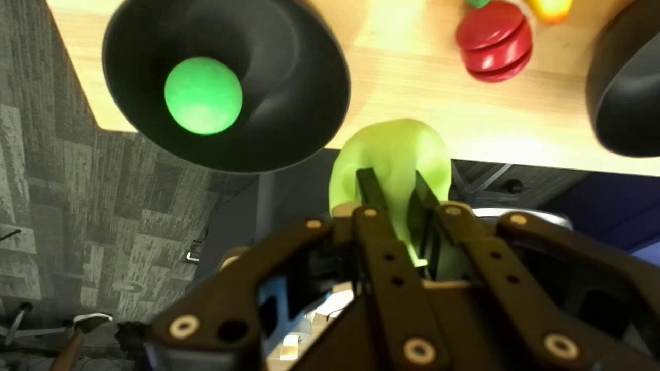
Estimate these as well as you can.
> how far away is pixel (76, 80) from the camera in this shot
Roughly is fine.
133 centimetres
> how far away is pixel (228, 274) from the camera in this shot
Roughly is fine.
10 centimetres
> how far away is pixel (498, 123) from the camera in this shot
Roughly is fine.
39 centimetres
